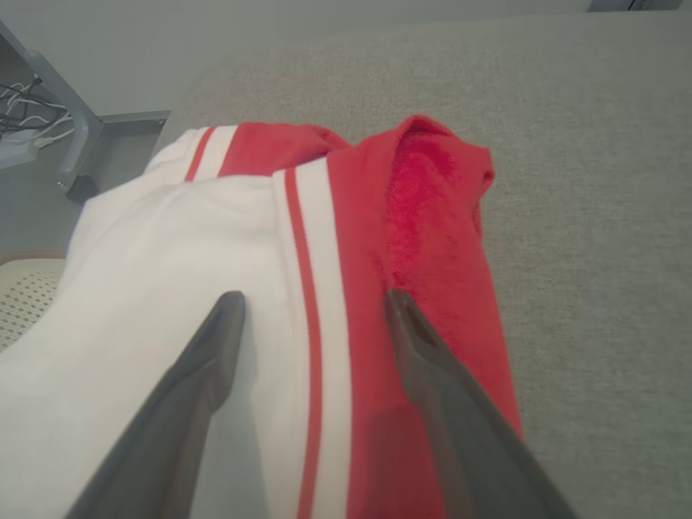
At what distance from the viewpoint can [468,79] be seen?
0.26 metres

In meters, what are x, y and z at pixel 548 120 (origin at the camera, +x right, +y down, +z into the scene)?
(0.124, -0.085, 0.224)

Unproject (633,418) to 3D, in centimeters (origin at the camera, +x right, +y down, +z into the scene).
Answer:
(11.5, 6.4, 14.1)

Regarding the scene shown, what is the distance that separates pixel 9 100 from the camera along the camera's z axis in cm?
81.3

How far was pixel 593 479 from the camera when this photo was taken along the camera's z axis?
134mm

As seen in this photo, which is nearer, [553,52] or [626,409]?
[626,409]

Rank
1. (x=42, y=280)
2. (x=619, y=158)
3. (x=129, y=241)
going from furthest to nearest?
1. (x=42, y=280)
2. (x=619, y=158)
3. (x=129, y=241)

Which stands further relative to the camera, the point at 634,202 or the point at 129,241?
the point at 634,202

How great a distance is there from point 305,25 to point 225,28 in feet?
0.40

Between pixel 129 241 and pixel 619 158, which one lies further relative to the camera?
pixel 619 158

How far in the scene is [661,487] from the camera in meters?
0.13

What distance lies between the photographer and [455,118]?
0.773ft

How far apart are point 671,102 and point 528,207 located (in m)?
0.13

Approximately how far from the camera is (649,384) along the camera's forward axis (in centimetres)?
14.6

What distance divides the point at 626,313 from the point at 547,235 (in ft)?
0.16

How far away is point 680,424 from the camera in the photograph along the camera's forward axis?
0.454 feet

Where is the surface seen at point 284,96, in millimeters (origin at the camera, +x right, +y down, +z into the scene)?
(-46, -123, 267)

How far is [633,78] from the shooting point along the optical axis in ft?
0.78

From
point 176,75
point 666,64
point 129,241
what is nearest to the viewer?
point 129,241

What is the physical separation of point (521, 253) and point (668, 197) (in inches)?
3.30

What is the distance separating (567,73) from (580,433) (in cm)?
23.0

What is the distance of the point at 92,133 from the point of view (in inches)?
27.87
